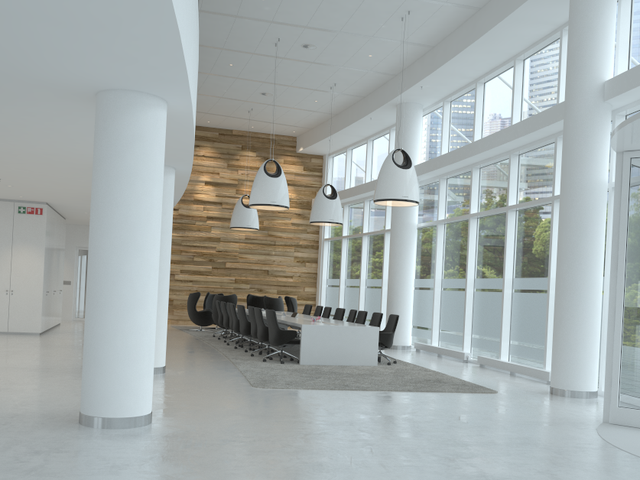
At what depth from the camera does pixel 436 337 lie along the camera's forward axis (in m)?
16.2

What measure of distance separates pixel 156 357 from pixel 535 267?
22.9 feet

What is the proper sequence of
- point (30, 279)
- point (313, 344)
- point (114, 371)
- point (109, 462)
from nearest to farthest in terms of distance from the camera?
point (109, 462), point (114, 371), point (313, 344), point (30, 279)

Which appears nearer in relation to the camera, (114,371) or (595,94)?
(114,371)

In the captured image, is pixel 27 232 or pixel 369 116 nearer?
pixel 27 232

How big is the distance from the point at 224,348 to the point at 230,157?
33.9 ft

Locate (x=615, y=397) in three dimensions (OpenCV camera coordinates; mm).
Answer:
(3361, 1797, 7615)

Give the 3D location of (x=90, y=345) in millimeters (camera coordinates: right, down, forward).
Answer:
(-2113, 968, 6187)

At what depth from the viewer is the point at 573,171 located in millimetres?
9990

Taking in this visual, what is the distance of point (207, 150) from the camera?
23158 mm

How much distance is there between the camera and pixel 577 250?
982cm

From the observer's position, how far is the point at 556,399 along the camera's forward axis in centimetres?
941

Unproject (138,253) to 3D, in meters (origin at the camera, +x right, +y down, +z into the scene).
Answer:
(-1.68, 0.13, 6.26)

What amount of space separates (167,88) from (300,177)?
17.8m

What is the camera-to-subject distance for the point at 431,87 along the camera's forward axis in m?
15.9

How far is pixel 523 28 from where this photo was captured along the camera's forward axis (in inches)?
482

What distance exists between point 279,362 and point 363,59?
24.6 feet

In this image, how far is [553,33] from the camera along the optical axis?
12282 mm

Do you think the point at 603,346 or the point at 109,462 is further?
the point at 603,346

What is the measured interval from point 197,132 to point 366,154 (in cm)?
598

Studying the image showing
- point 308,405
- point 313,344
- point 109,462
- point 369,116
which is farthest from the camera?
point 369,116

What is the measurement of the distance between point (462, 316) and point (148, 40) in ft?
37.8

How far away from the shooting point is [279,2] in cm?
1303
